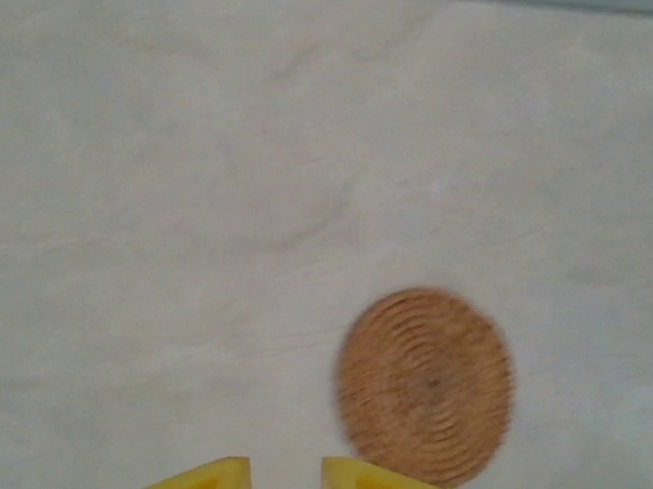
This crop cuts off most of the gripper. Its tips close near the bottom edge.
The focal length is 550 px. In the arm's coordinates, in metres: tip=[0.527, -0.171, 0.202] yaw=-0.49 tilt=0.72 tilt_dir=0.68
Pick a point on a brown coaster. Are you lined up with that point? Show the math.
Brown coaster: pixel (425, 373)
Where the gripper would land if it went straight down: (163, 424)
Gap right in the picture ≈ 0.137 m
Gap up in the picture ≈ 0.023 m
Picture right, in the arm's axes = (cos(yaw), sin(yaw)) = (cos(-0.49), sin(-0.49)) = (0.882, -0.471)
Picture up, in the arm's axes = (-sin(yaw), cos(yaw)) = (0.471, 0.882)
Move = gap right × picture right + gap up × picture up = 0.137 × (0.882, -0.471) + 0.023 × (0.471, 0.882) = (0.132, -0.044) m
Goal = tip + move = (0.527, -0.171) + (0.132, -0.044) = (0.659, -0.215) m
Length of the move = √(0.132² + (-0.044)²) = 0.139 m
Lined up (within 0.02 m)? 0.139 ≥ 0.02, so no
